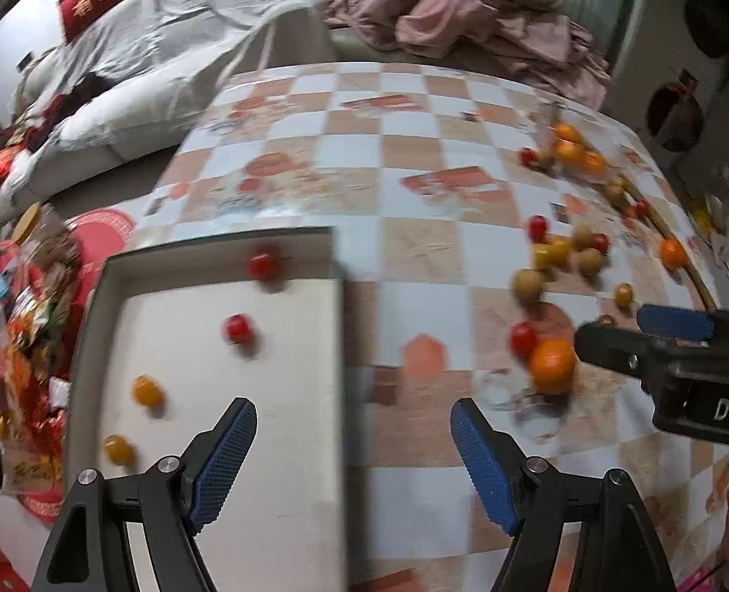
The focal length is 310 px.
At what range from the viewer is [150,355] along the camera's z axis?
194 millimetres

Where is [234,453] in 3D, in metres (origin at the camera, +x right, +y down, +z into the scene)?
(-0.043, 0.052, 0.087)

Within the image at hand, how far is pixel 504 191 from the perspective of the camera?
27.3 centimetres

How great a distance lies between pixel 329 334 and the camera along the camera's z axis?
204mm

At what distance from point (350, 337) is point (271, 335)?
5.4 centimetres

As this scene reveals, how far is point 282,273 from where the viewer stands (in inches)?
8.94

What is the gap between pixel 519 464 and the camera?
0.234ft

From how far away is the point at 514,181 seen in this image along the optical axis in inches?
11.05

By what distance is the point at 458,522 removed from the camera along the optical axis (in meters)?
0.15

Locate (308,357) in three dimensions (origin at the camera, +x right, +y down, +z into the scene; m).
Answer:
(-0.036, 0.040, 0.196)

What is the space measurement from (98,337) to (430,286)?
10.86 inches

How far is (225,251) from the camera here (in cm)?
21.8

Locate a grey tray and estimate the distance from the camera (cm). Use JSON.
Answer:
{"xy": [299, 478], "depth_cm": 15.8}

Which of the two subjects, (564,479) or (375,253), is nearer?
(564,479)

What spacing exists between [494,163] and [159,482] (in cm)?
36.2

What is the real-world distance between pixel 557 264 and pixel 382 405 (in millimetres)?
193

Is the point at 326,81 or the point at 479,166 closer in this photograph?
the point at 479,166

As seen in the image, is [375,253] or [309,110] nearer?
[375,253]
